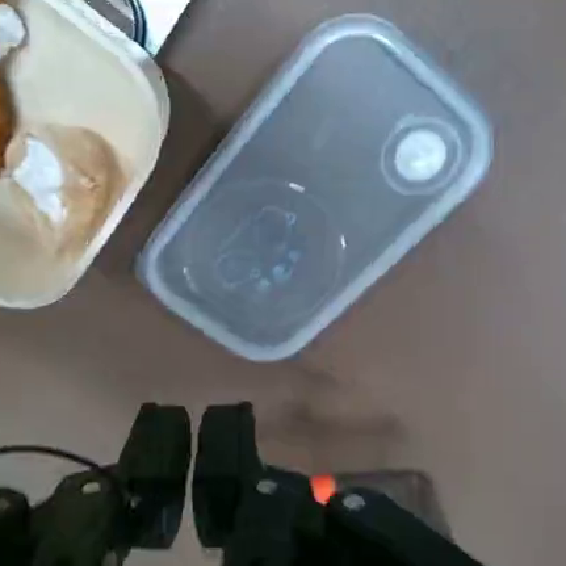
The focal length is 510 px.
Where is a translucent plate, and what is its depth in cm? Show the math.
Location: (318, 185)
Opposite edges: (202, 331), (433, 62)
Span in the image = √((433 - 202)² + (331 - 62)²) = 355 px
Actual span ≈ 19.5 cm
Distance from the camera = focal length × actual span / span in the image = 510 × 19.5 / 355 = 28.0 cm
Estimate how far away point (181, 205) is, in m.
0.284
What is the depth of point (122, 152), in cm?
21.9
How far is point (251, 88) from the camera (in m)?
0.253
